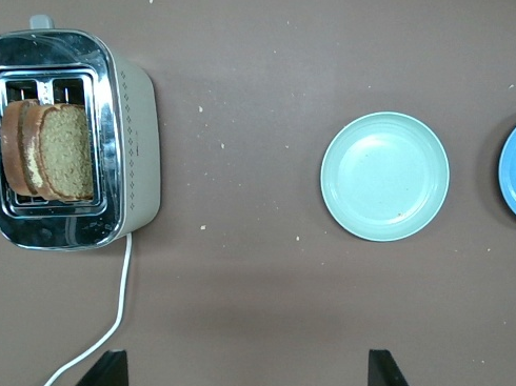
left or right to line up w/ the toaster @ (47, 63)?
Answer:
It's left for the toaster @ (47, 63).
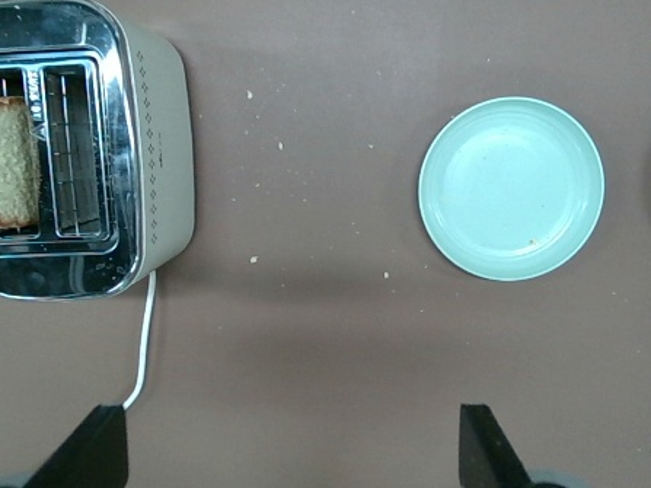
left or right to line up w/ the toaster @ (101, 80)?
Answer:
It's left for the toaster @ (101, 80).
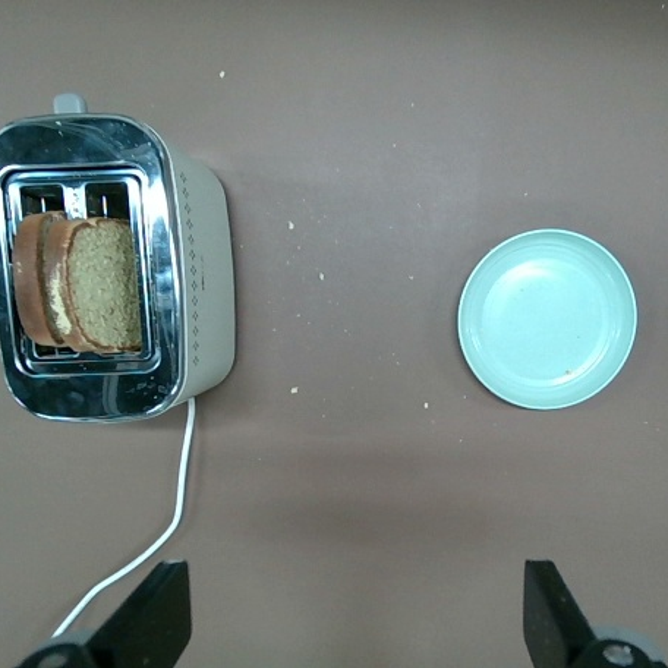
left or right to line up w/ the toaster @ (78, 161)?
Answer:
It's left for the toaster @ (78, 161).
